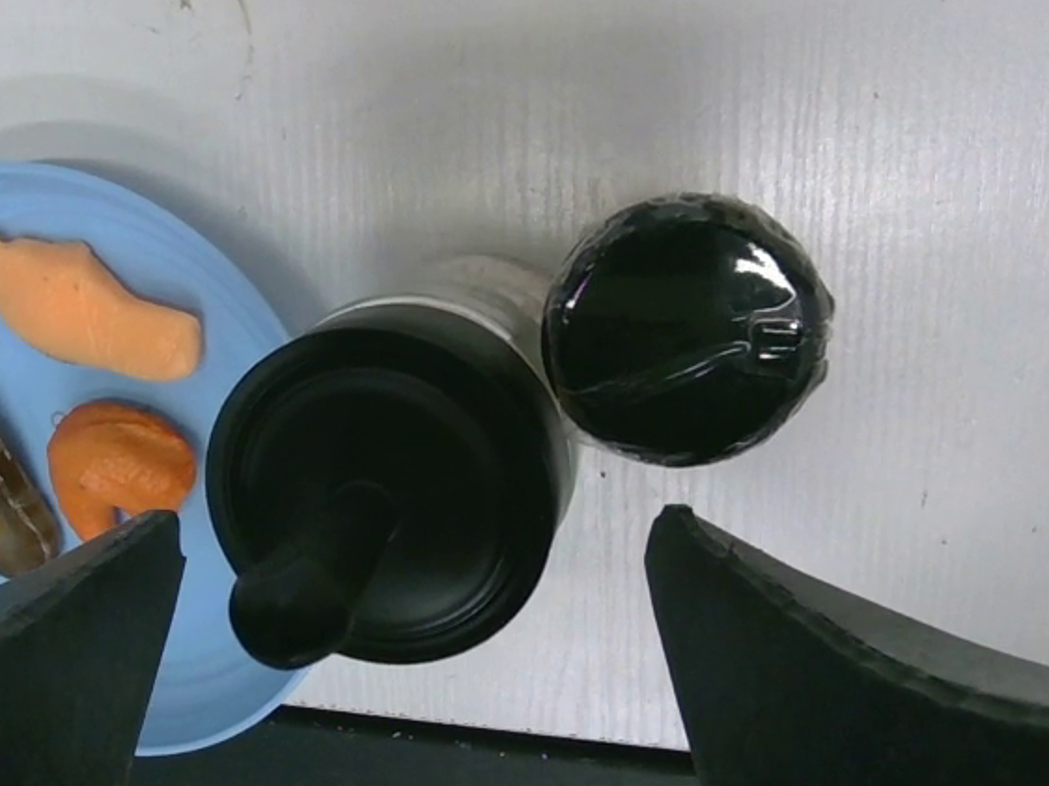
Would a person carrying the black-lidded jar over to the black-capped bottle have to move it toward the right or the left side of the photo? Answer: right
Estimate the width of the black-capped bottle: is it below 1.7 cm? Yes or no? Answer: no
Moving the black-capped bottle toward the black-lidded jar: up or down, as seen in the picture? Answer: down
